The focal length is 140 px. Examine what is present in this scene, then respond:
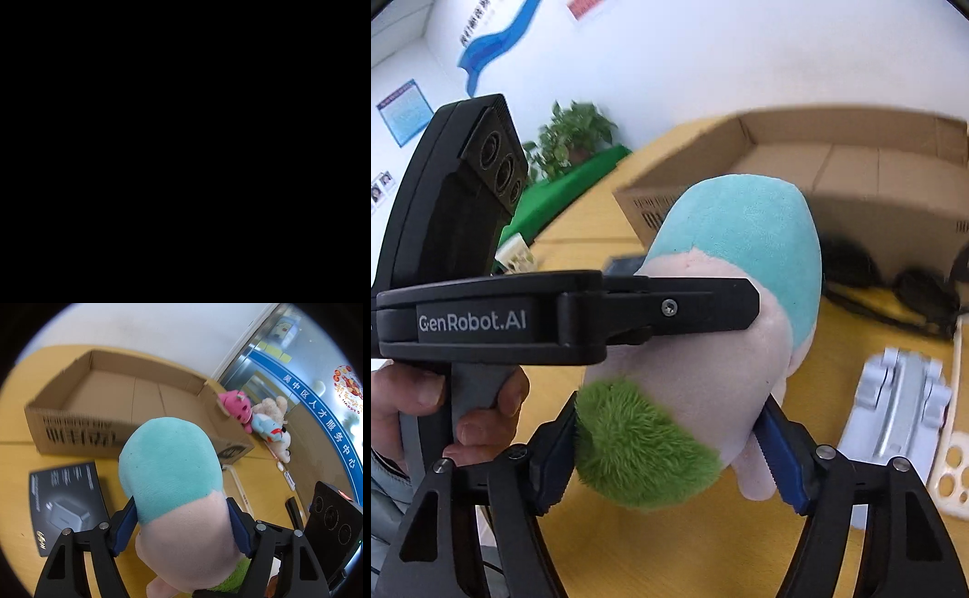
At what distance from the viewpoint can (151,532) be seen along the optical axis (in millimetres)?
90

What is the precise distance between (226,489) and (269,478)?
27.5 cm

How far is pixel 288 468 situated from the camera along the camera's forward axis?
61.0 centimetres

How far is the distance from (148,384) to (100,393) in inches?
6.62

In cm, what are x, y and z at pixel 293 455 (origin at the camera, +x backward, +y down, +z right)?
(-58.7, -2.6, 61.1)

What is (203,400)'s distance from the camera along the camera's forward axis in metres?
0.472

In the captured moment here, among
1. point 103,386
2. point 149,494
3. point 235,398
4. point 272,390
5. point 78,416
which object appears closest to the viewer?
point 149,494

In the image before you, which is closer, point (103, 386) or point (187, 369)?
point (103, 386)

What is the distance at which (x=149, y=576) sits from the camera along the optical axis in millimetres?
131

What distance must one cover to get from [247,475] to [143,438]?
0.344 metres

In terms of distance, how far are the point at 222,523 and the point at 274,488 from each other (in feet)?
1.491

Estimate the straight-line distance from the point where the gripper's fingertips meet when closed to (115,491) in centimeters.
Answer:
10.8

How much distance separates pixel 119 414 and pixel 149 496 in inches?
8.99

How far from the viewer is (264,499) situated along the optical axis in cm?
35.0

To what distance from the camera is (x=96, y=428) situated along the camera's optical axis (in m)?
0.153

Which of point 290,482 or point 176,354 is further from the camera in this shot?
point 176,354

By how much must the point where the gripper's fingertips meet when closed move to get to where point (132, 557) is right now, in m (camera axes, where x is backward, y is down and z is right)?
(-0.008, 0.091, -0.064)

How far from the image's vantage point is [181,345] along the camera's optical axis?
67.0cm

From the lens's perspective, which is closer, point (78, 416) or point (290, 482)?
point (78, 416)

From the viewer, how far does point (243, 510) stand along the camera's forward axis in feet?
0.907

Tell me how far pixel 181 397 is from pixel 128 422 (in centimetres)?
32.0

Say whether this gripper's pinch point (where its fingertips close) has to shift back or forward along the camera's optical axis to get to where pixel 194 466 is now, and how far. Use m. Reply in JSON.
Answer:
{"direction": "back", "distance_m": 0.026}

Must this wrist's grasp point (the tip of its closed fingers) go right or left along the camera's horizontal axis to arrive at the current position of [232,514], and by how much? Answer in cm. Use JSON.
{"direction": "right", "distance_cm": 3.7}

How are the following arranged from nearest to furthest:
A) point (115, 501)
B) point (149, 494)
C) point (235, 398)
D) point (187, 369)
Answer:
point (149, 494)
point (115, 501)
point (235, 398)
point (187, 369)

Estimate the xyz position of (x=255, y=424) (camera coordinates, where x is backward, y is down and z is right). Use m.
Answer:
(-0.536, -0.154, 0.317)

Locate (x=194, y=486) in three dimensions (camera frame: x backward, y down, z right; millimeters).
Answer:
(-98, 19, 8)

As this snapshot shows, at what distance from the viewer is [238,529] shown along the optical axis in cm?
8.0
